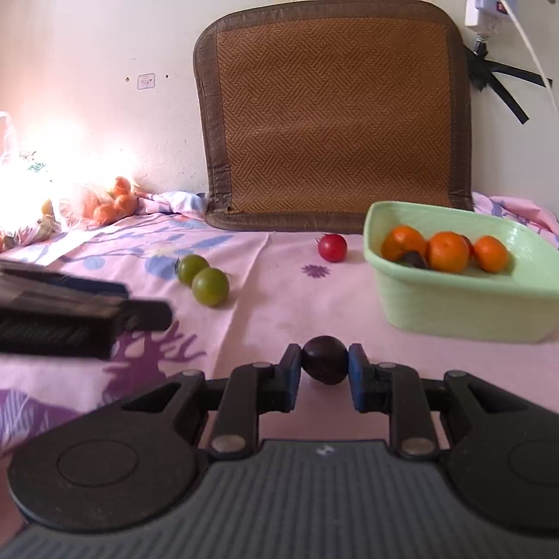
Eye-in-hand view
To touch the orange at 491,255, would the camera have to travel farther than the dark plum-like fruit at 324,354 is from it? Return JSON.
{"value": "yes"}
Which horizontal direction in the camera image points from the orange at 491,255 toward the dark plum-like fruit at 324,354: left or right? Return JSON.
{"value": "left"}
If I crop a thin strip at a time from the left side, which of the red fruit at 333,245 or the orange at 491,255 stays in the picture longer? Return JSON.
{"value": "the orange"}
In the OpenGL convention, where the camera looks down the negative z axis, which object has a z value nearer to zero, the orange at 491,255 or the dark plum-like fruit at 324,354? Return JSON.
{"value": "the dark plum-like fruit"}
